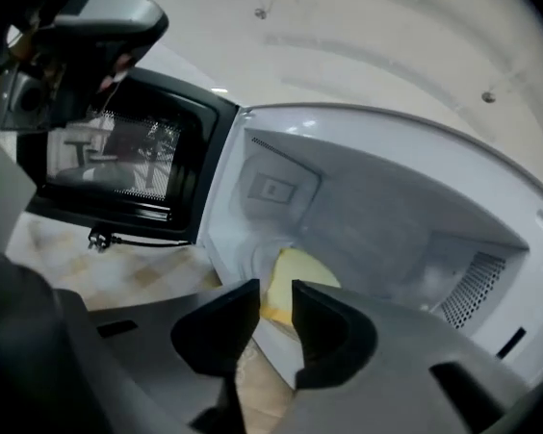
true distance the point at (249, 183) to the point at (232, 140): 8 cm.
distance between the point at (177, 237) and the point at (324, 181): 36 cm.
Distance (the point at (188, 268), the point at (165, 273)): 4 cm.
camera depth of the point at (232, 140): 18 cm.
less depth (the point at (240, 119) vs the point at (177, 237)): The point at (240, 119).
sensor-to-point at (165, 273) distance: 19 cm.
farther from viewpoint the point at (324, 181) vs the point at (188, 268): The point at (324, 181).
